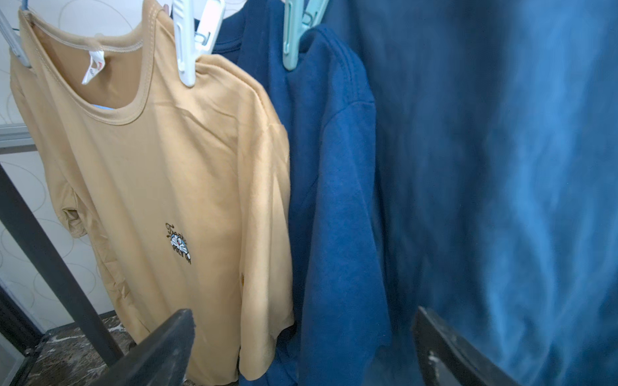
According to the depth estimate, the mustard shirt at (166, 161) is 8.4 inches from the camera.
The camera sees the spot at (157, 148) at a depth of 8.5 inches.
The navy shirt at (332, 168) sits 5.7 inches from the camera.
